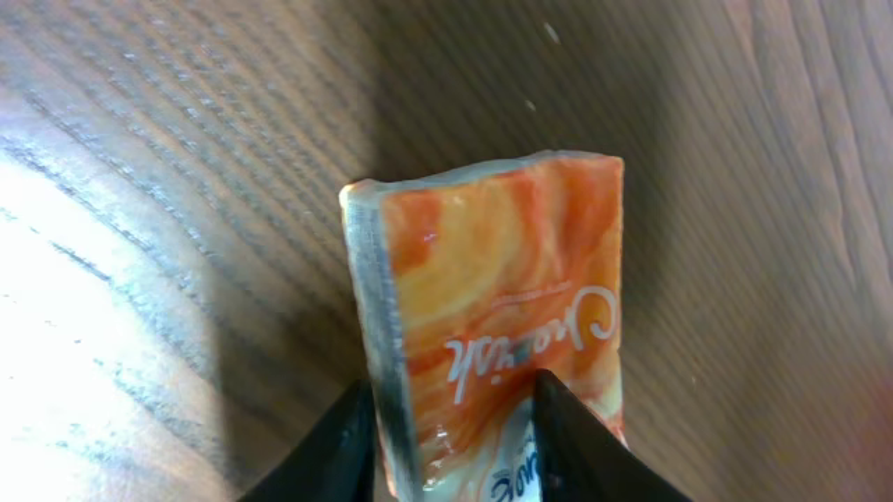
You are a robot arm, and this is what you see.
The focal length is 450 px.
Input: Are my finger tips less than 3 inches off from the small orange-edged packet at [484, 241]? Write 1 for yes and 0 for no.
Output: 1
